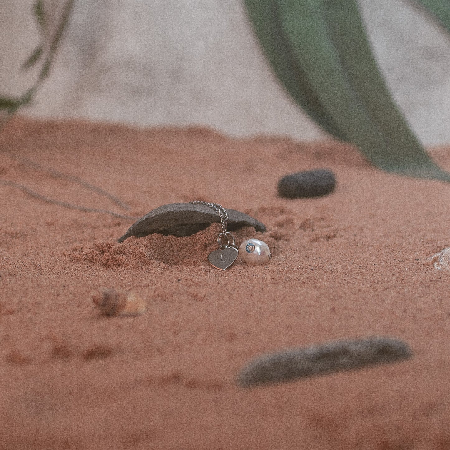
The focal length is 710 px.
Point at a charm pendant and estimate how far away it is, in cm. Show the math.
Location: (224, 252)
Edges: (218, 268), (230, 233)
Size in the image = sqrt((230 - 218)**2 + (268 - 233)**2) = 37 px
True size ~ 1.2 cm
Distance = focal length * true size / size in the image = 710 * 1.2 / 37 = 23.0 cm
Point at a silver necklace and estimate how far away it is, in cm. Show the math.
Location: (229, 246)
Edges: (189, 202), (264, 263)
Size in the image = sqrt((264 - 189)**2 + (263 - 202)**2) = 97 px
True size ~ 3.1 cm
Distance = focal length * true size / size in the image = 710 * 3.1 / 97 = 22.7 cm
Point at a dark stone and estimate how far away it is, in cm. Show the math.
Location: (324, 359)
Edges: (239, 375), (407, 345)
Size in the image = sqrt((407 - 239)**2 + (375 - 345)**2) = 171 px
True size ~ 4.0 cm
Distance = focal length * true size / size in the image = 710 * 4.0 / 171 = 16.6 cm
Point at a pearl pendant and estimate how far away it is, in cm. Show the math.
Location: (255, 251)
Edges: (239, 247), (271, 256)
Size in the image = sqrt((271 - 239)**2 + (256 - 247)**2) = 33 px
True size ~ 1.1 cm
Distance = focal length * true size / size in the image = 710 * 1.1 / 33 = 23.7 cm
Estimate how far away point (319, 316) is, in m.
0.189
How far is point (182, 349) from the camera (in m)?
0.177
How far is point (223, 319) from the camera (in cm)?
18.9
